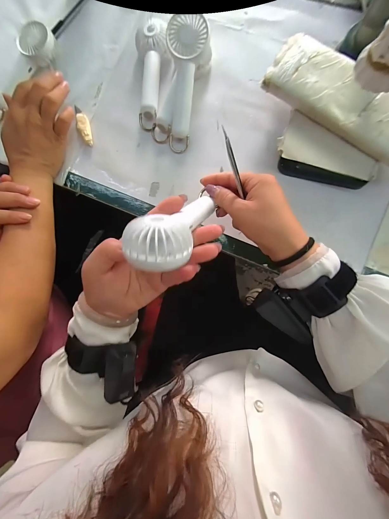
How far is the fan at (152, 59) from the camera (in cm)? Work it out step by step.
Edge pixels: (147, 20), (152, 129)
True span parallel to the image plane ≈ 16.4 cm
Span in pixels = √((152 − 147)² + (129 − 20)²) = 109 px
Focal length ≈ 240 px
Distance from the camera = focal length × true span / span in pixels = 240 × 16.4 / 109 = 36.1 cm
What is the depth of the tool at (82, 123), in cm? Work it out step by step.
Edge pixels: (79, 108), (87, 146)
True span parallel to the image plane ≈ 6.0 cm
Span in pixels = √((87 − 79)² + (146 − 108)²) = 39 px
Distance from the camera = focal length × true span / span in pixels = 240 × 6.0 / 39 = 36.9 cm
